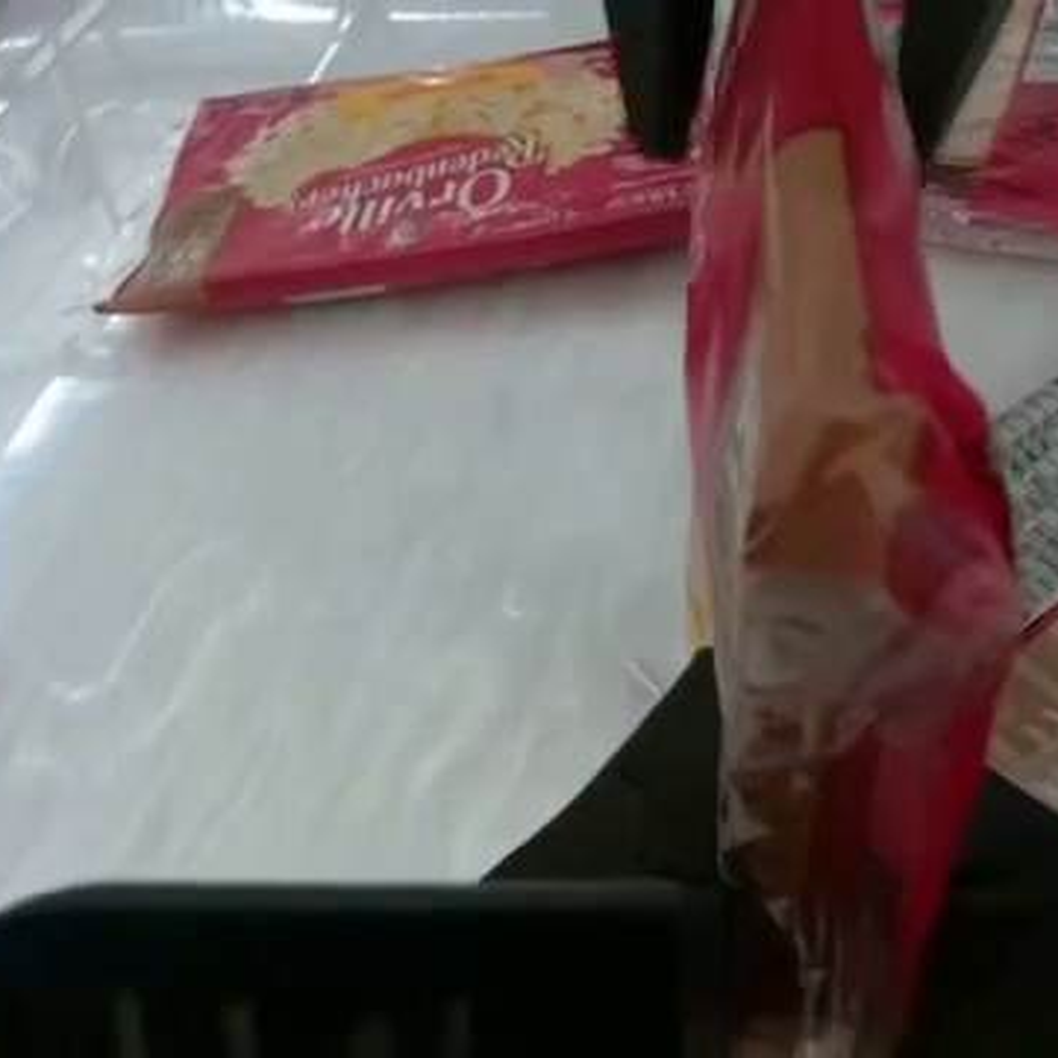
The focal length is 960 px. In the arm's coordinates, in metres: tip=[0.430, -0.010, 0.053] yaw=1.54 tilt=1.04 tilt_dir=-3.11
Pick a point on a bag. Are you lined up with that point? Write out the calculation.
Bag: pixel (830, 501)
Going straight down, the gripper lands at: (762, 704)
Offset right in the picture ≈ 0.006 m
Offset up in the picture ≈ -0.019 m (as if seen from straight overhead; perspective puts the point's pixel above the landing spot)
Picture right, in the arm's axes = (cos(yaw), sin(yaw)) = (cos(1.54), sin(1.54)) = (0.031, 1.000)
Picture up, in the arm's axes = (-sin(yaw), cos(yaw)) = (-1.000, 0.031)
Move = offset right × picture right + offset up × picture up = 0.006 × (0.031, 1.000) + (-0.019) × (-1.000, 0.031) = (0.019, 0.005) m
New position = tip + move = (0.430, -0.010) + (0.019, 0.005) = (0.449, -0.005) m
Length of the move = √(0.019² + 0.005²) = 0.01965 m
Lined up (within 0.02 m)? 0.01965 < 0.02, so yes
